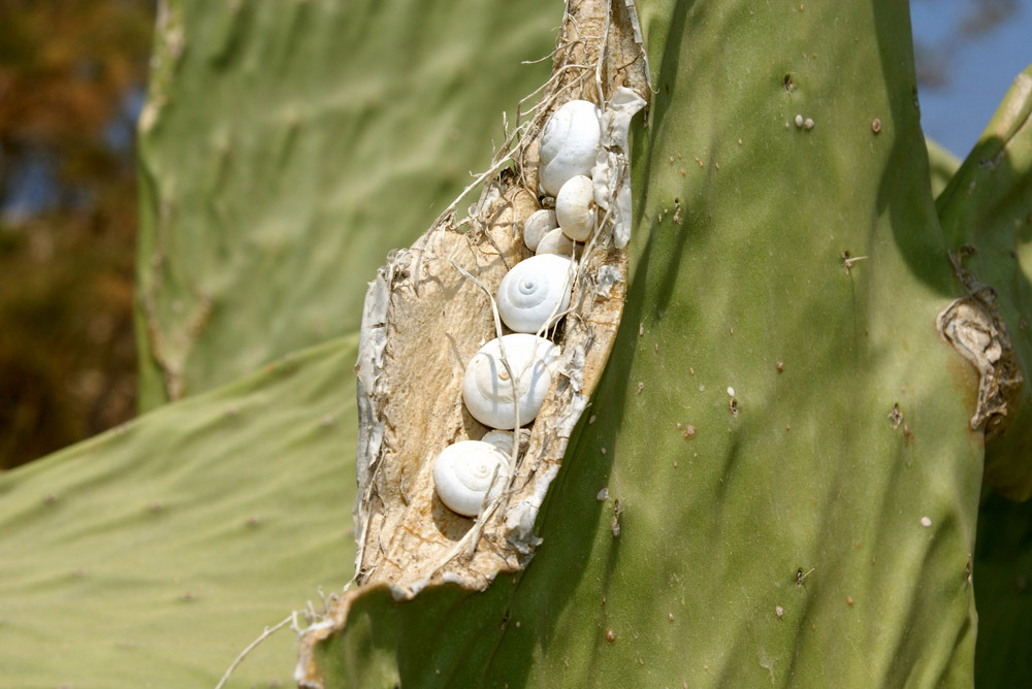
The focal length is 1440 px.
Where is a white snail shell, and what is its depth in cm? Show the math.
Pixel: (500, 383)
Edges: (474, 417), (547, 340)
Size in pixels = √((547 - 474)² + (417 - 340)²) = 106 px
Real size ≈ 1.7 cm
Distance from the camera = focal length · real size / size in pixels = 1440 · 1.7 / 106 = 23.1 cm
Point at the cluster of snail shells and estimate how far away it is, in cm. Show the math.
Pixel: (526, 317)
Edges: (464, 515), (591, 103)
Size in pixels = √((591 - 464)² + (515 - 103)²) = 431 px
Real size ≈ 7.0 cm
Distance from the camera = focal length · real size / size in pixels = 1440 · 7.0 / 431 = 23.4 cm
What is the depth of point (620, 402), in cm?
22.7
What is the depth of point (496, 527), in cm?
21.6
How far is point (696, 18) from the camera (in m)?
0.233
